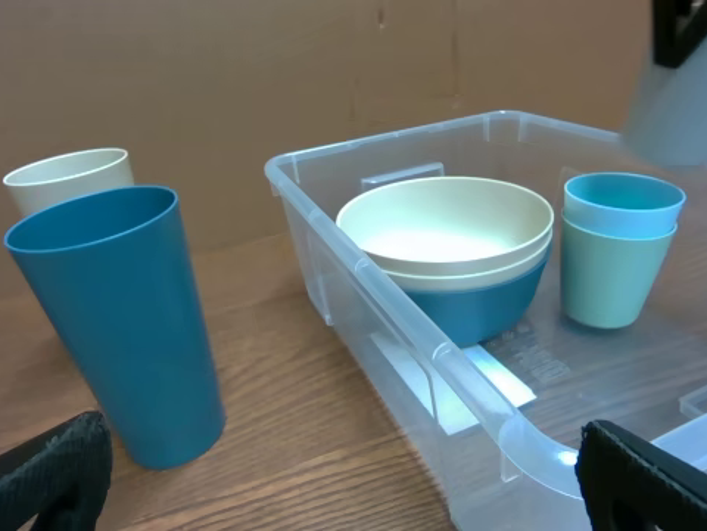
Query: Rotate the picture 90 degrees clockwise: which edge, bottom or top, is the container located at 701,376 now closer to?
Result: bottom
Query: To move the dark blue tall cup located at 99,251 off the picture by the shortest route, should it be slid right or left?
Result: left
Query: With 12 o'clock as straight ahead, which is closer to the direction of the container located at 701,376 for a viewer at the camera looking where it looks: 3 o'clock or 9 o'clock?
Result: 3 o'clock
